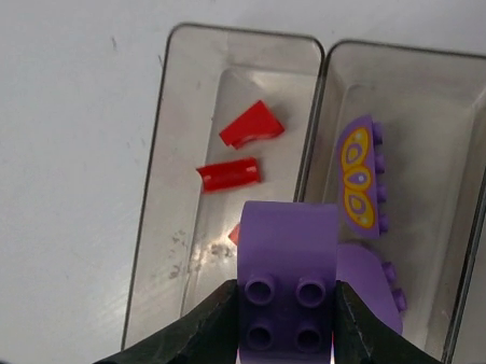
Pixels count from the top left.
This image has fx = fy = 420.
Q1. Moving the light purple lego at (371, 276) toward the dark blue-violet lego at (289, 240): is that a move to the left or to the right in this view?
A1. Left.

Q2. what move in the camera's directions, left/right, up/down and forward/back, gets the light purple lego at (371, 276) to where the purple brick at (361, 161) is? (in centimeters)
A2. 0.4 centimetres left, 5.9 centimetres up, 0.4 centimetres forward.

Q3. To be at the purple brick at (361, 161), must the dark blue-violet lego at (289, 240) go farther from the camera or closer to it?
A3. Farther.

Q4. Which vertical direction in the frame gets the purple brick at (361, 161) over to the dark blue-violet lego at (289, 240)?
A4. Down.

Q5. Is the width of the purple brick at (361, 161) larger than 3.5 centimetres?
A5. No.

